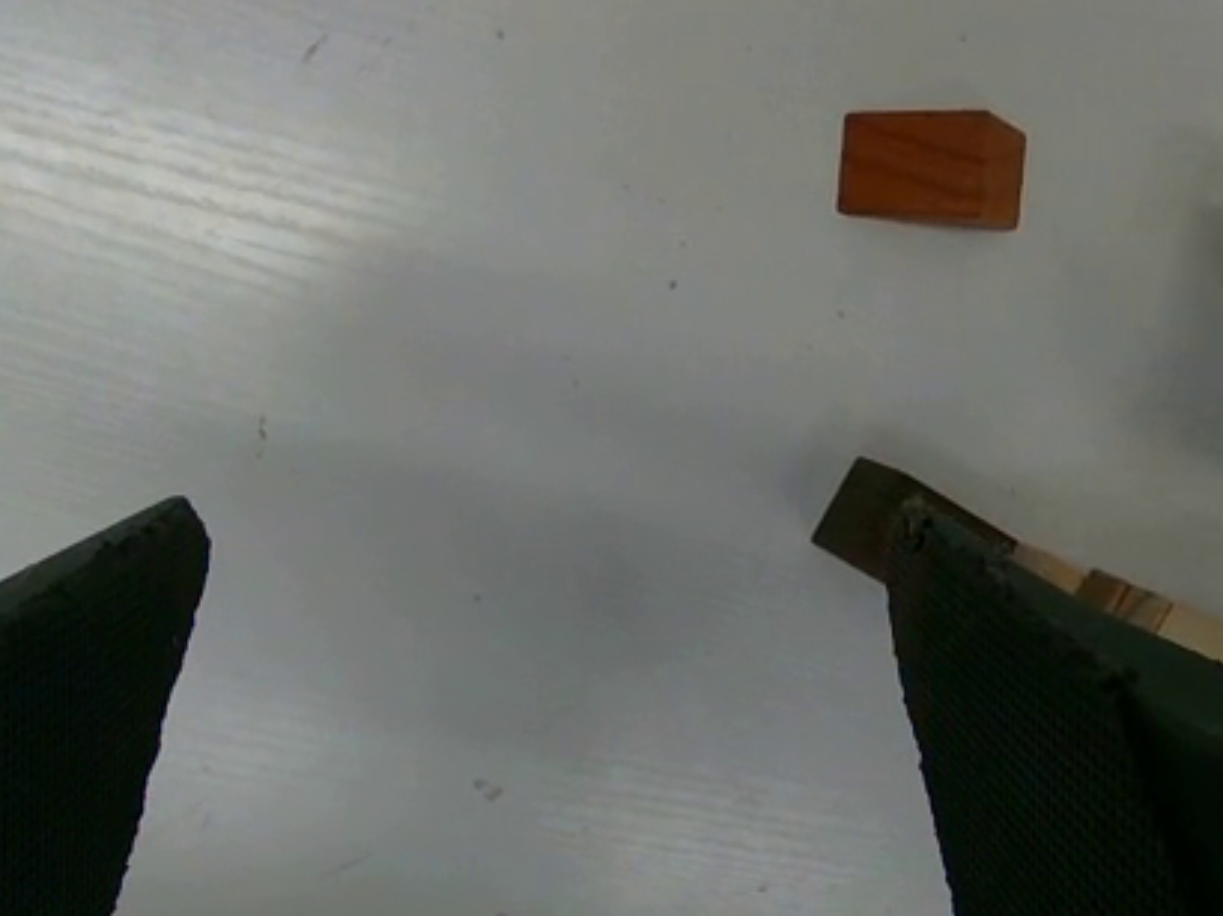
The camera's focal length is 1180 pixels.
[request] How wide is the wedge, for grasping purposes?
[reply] 31 mm
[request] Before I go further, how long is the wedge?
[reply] 52 mm
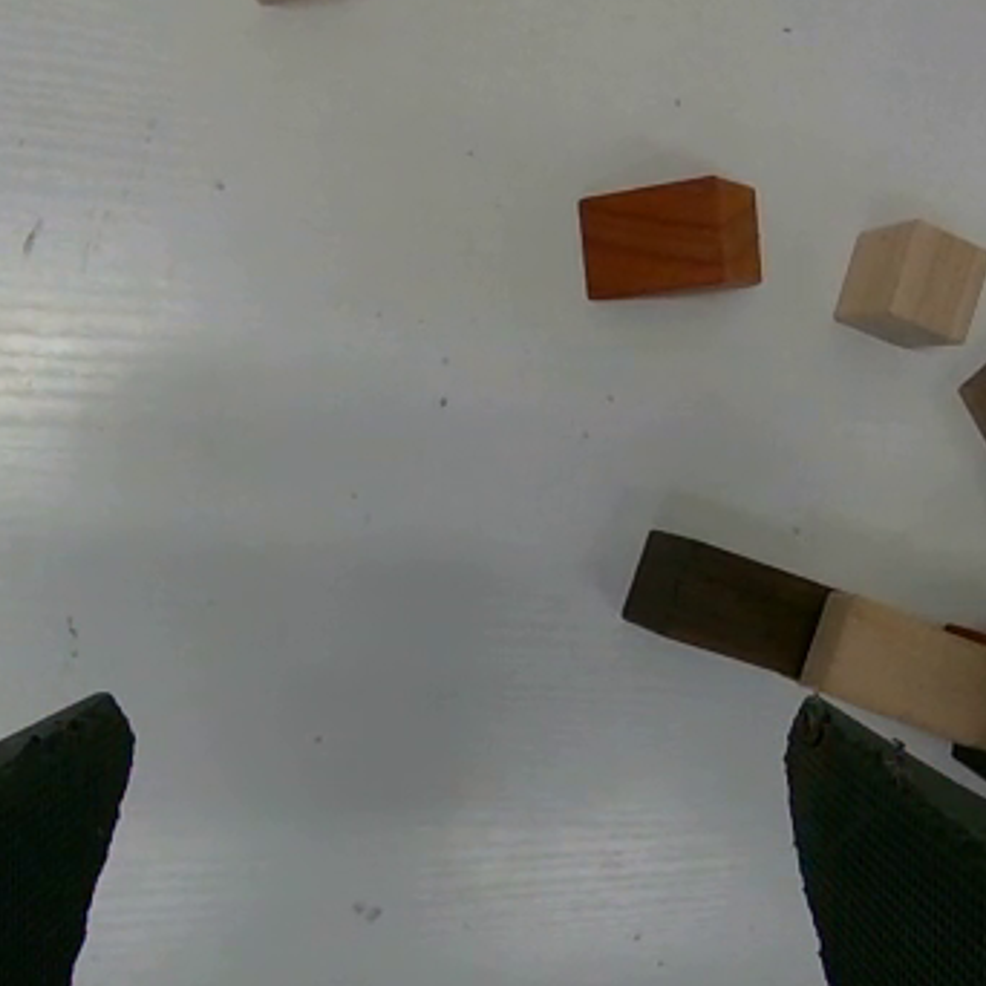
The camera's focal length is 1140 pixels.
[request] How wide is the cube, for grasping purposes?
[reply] 40 mm
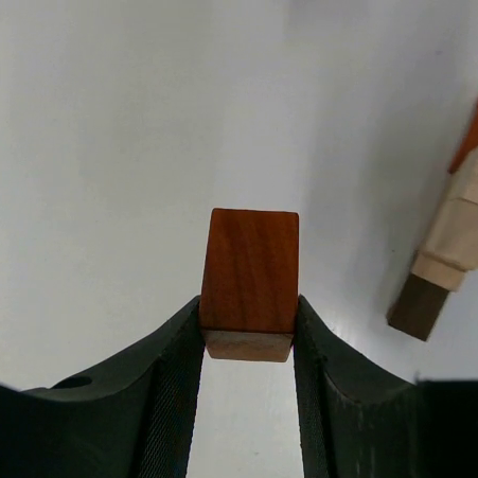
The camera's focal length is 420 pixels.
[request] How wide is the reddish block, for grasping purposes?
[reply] 29 mm
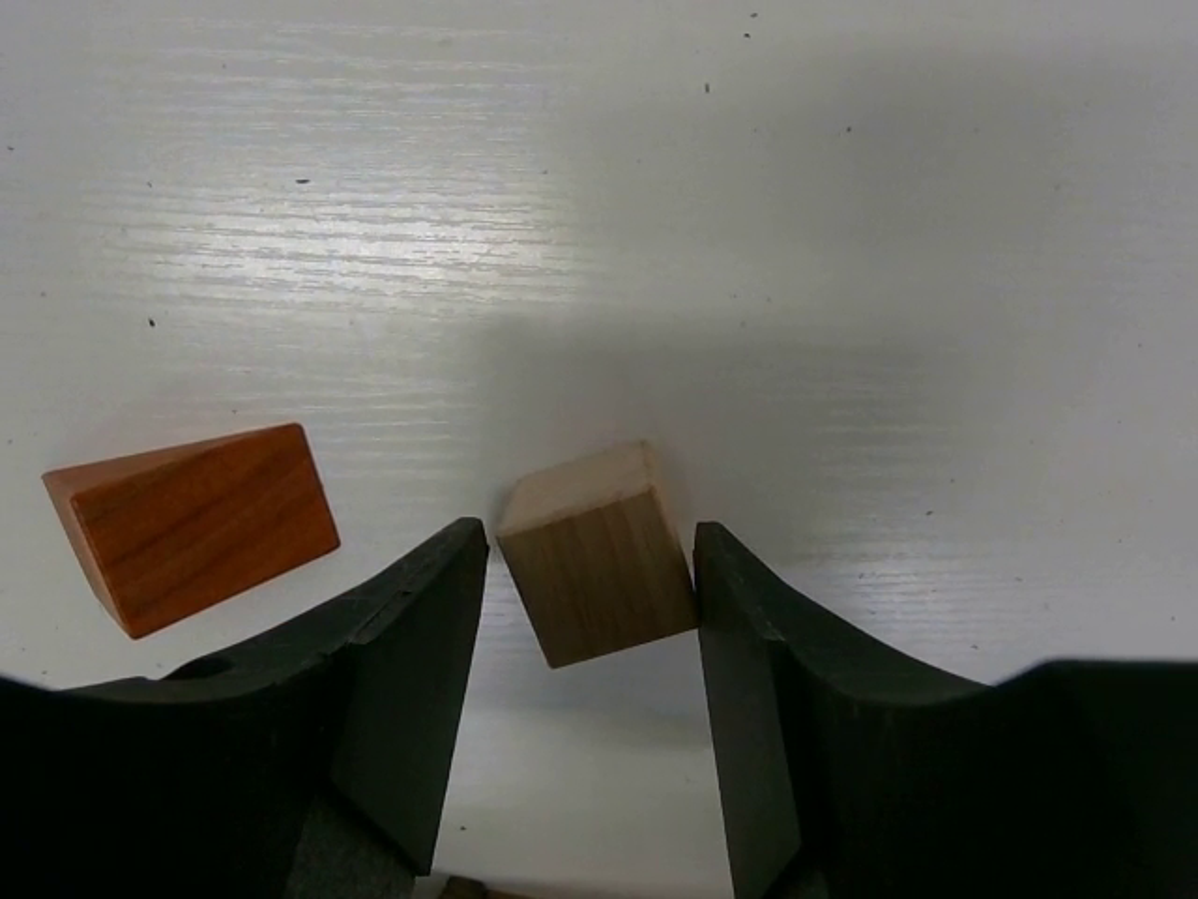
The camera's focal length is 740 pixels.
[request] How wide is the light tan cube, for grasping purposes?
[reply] 31 mm
